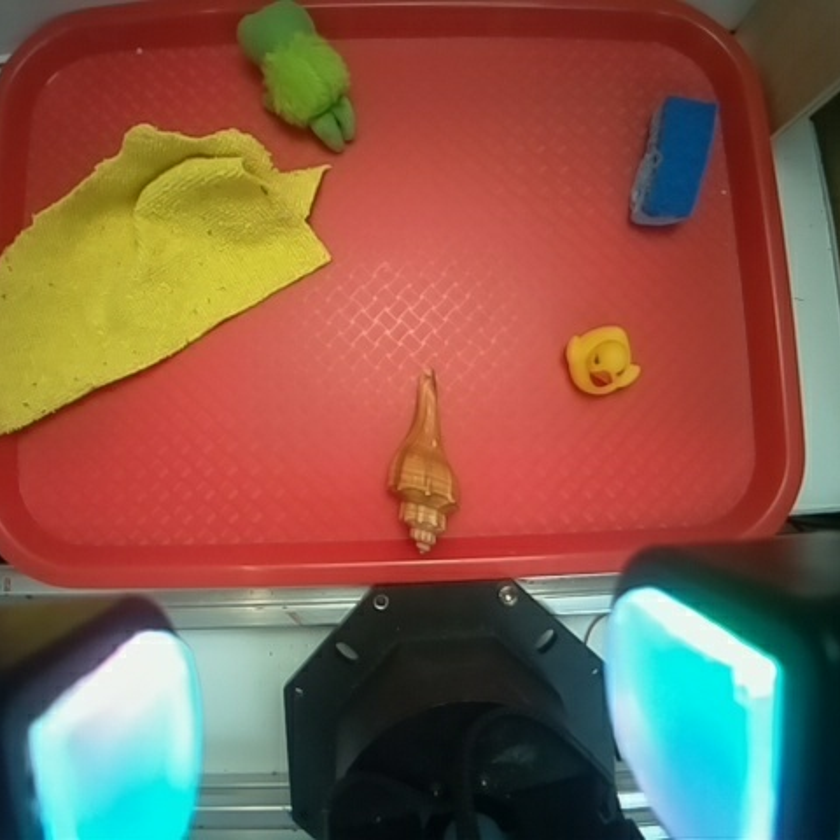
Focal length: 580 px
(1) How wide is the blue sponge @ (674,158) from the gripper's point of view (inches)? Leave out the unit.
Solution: 1.3
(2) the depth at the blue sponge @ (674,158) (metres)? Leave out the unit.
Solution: 0.291
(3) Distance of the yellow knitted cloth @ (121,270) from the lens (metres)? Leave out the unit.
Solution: 0.302
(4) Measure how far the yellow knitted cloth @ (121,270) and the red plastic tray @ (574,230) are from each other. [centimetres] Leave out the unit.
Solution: 24.6
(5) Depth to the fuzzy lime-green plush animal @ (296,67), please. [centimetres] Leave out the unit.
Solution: 28.9
